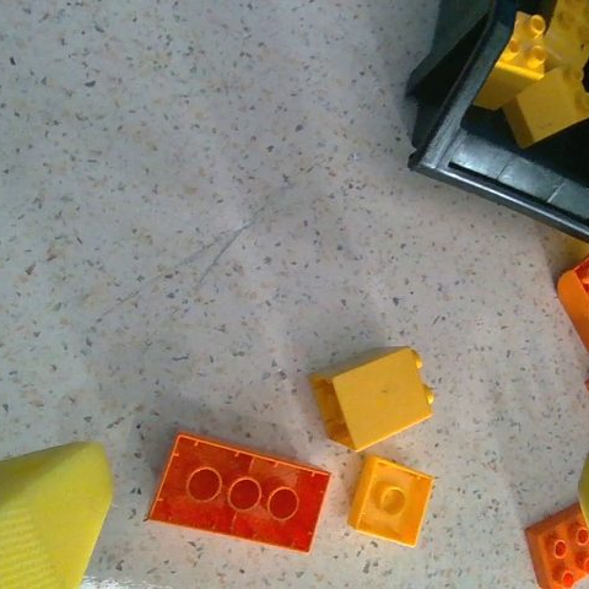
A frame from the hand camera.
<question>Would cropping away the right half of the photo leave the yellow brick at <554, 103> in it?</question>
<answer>No.</answer>
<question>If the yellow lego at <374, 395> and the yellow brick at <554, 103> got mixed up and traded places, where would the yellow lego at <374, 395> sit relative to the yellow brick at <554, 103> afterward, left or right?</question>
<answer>Right.</answer>
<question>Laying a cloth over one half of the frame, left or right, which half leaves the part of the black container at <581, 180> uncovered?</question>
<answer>Left.</answer>
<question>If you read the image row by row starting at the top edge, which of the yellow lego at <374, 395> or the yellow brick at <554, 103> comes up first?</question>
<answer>The yellow brick.</answer>
